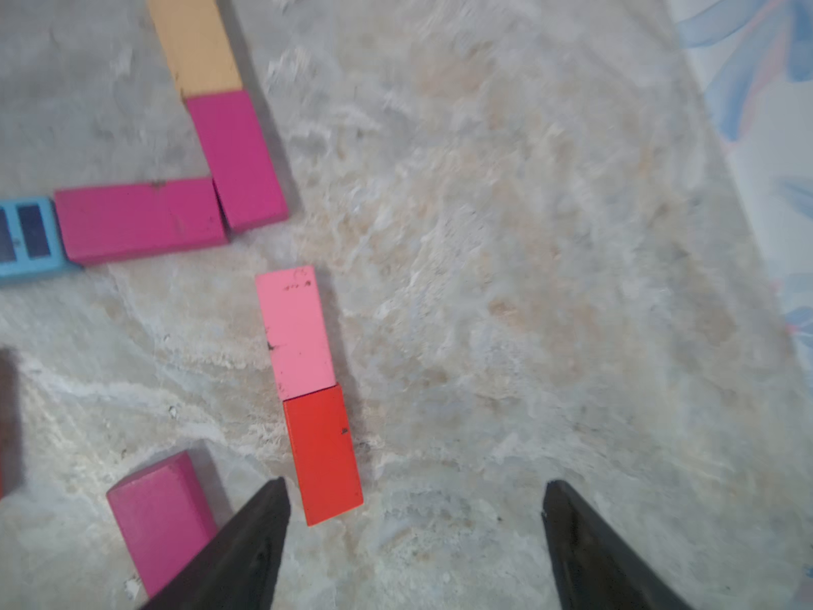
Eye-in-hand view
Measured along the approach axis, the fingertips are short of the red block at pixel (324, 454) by 6.6 cm.
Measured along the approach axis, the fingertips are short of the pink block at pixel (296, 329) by 9.3 cm.
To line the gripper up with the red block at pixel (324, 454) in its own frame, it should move 5.3 cm to the left and 5.9 cm down.
